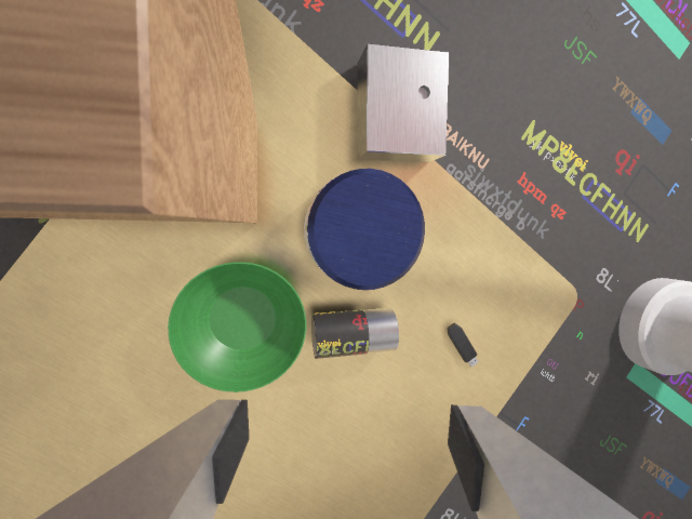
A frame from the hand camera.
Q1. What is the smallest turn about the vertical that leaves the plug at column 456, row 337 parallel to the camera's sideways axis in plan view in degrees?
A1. 57 deg

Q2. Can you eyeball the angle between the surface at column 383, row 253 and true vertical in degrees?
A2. 90 deg

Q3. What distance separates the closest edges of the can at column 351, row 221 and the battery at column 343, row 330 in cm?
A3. 1.8 cm

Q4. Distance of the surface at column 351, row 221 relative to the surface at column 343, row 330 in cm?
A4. 7.7 cm

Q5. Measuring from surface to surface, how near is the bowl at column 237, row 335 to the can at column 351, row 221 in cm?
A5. 2.3 cm

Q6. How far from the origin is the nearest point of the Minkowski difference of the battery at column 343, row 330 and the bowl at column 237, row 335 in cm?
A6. 0.6 cm

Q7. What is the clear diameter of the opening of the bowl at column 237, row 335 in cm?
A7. 8.8 cm

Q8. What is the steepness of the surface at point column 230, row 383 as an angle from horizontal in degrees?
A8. 60 deg

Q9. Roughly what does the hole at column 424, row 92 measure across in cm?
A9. 0.9 cm

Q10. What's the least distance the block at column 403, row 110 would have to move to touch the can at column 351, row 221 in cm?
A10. 1.1 cm

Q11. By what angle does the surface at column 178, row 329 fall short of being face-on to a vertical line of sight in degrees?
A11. 56 deg

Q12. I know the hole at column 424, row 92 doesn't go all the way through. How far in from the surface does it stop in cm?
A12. 0.4 cm

